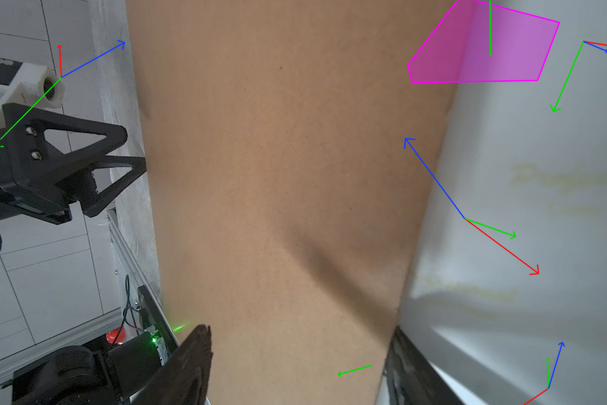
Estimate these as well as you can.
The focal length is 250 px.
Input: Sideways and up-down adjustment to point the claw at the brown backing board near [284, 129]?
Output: Correction is 0.2 in left and 2.5 in up.
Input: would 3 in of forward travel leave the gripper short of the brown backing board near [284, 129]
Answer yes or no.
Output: No
